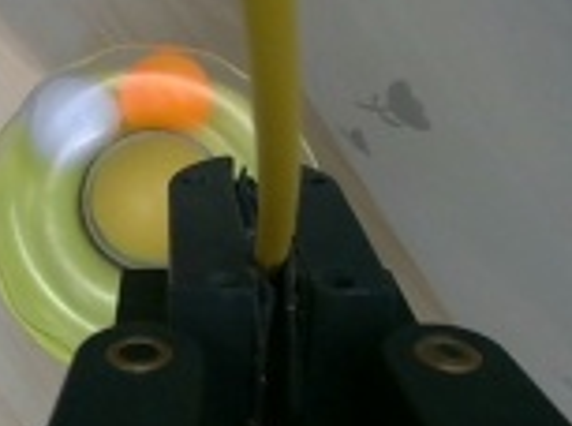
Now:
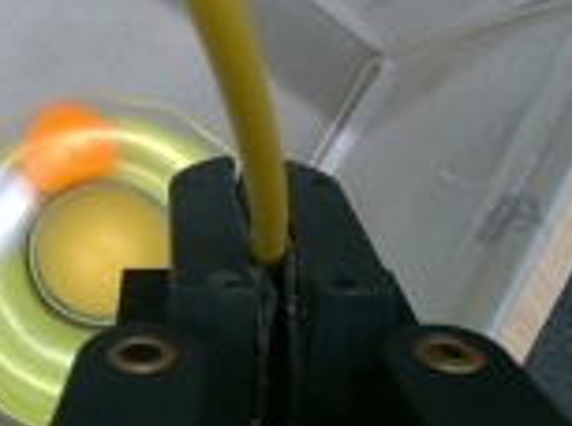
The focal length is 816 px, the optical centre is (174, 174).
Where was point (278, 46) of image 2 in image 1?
out of view
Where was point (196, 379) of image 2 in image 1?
on the gripper
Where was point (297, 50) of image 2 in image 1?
out of view
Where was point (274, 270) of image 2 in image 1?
on the gripper
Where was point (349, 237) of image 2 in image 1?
on the gripper
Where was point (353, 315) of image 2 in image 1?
on the gripper
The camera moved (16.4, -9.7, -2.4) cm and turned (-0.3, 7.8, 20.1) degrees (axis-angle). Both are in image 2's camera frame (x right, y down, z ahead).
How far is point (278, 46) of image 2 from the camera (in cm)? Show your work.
In image 1: out of view, so can't triangulate
Depth ≈ 42.2 cm
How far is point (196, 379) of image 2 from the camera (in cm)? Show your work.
In image 1: it moves with the camera, so can't triangulate
Depth ≈ 7.0 cm
